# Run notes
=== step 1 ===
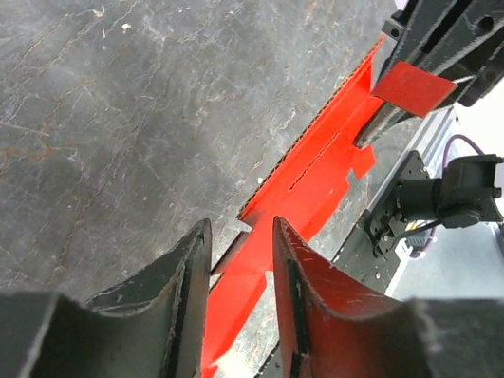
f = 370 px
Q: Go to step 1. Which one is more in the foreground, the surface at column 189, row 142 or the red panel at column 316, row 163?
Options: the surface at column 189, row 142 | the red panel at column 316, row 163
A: the red panel at column 316, row 163
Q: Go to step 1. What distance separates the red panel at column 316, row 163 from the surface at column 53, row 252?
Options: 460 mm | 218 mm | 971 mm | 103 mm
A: 218 mm
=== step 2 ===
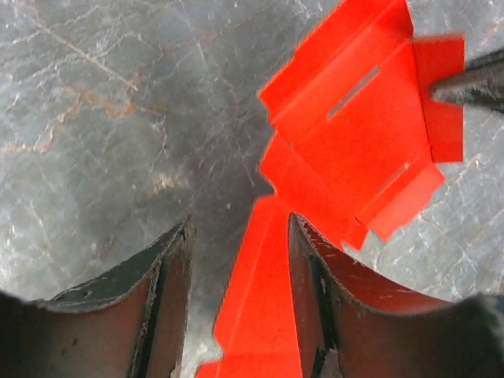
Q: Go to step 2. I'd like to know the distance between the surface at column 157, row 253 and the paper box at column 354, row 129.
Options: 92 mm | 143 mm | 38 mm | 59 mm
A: 143 mm
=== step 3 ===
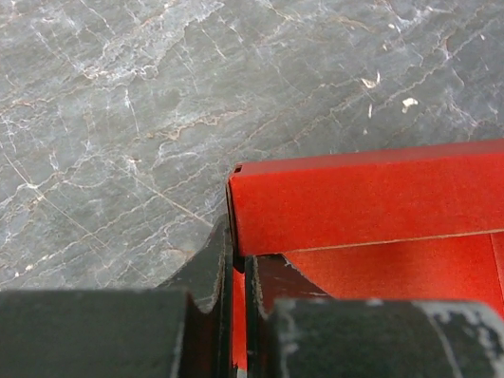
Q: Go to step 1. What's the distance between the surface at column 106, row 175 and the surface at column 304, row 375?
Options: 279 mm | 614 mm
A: 279 mm
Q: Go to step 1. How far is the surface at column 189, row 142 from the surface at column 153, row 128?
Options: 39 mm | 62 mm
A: 39 mm
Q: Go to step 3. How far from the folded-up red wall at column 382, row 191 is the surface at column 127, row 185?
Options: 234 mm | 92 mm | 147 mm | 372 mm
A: 147 mm
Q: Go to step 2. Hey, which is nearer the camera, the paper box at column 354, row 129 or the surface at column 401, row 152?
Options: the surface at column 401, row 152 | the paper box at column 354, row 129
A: the paper box at column 354, row 129
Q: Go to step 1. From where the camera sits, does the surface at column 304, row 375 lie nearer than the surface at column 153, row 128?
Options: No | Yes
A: Yes
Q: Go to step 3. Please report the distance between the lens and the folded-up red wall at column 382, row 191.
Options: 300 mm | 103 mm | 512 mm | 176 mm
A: 103 mm
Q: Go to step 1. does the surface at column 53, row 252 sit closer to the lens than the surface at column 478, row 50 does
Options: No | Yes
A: No
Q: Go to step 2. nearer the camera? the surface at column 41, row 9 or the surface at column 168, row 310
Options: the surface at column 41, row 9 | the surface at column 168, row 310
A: the surface at column 168, row 310
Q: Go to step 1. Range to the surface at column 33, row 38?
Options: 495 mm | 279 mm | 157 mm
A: 279 mm
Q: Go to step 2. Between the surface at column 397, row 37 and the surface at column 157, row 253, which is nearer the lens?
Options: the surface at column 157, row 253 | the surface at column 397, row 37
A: the surface at column 157, row 253
